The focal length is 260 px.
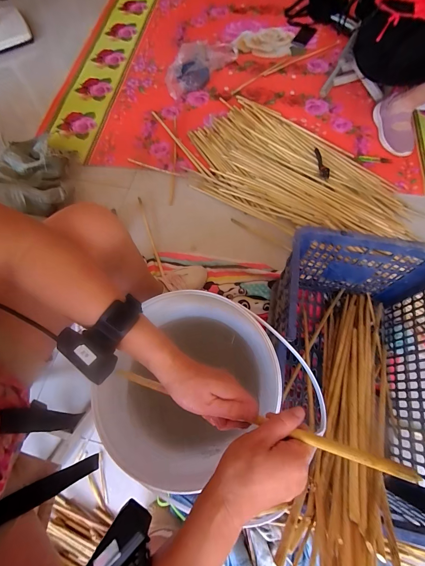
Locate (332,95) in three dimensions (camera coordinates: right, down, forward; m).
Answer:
(0.515, -0.811, 1.148)

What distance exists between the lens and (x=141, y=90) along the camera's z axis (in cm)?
123.4

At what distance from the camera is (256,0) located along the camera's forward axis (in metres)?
1.419

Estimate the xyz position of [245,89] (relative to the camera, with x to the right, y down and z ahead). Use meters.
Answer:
(0.148, -0.865, 1.184)

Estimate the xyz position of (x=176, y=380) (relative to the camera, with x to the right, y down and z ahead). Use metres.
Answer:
(-0.042, 0.113, 0.306)

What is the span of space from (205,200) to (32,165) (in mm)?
613

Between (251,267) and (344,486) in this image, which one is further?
(251,267)

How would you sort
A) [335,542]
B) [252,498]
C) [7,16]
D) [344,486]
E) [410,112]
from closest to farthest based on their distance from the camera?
[252,498]
[335,542]
[344,486]
[410,112]
[7,16]

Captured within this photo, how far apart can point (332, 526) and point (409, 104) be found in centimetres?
125.6

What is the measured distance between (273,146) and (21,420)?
3.515 feet

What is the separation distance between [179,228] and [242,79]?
89.6cm

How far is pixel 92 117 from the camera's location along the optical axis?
1.141 m

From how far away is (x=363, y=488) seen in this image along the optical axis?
0.348m

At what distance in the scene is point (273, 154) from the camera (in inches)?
38.58

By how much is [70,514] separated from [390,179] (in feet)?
4.478

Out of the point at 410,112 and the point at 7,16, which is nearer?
the point at 410,112

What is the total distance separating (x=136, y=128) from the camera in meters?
1.138

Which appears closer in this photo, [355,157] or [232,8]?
[355,157]

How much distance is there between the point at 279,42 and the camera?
4.362 feet

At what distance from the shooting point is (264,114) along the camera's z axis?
1076 mm

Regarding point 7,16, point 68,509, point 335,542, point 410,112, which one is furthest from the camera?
point 7,16

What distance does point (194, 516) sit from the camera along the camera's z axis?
0.743 feet

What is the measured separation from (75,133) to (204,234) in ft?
2.472
